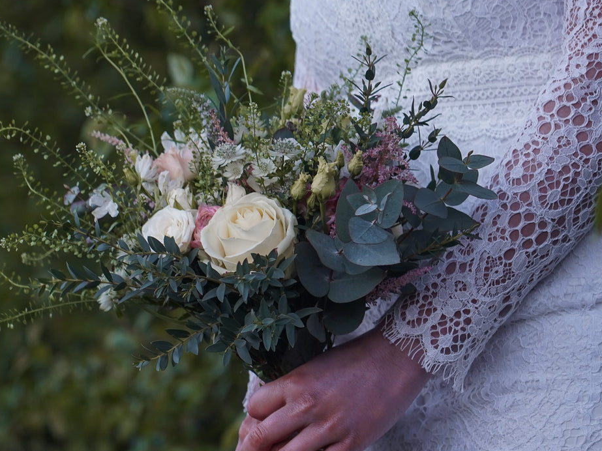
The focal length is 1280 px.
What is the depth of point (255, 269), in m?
0.91
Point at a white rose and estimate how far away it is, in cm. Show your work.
Position in the image: (248, 231)
Edge pixels: (202, 247), (294, 215)
Span in pixels = √((294 − 202)² + (247 − 215)²) = 97 px
Real span ≈ 7.0 cm
Depth = focal length × real span / span in pixels = 1280 × 7.0 / 97 = 92.4 cm
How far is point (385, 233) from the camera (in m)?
0.89
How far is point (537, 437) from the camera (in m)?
0.94
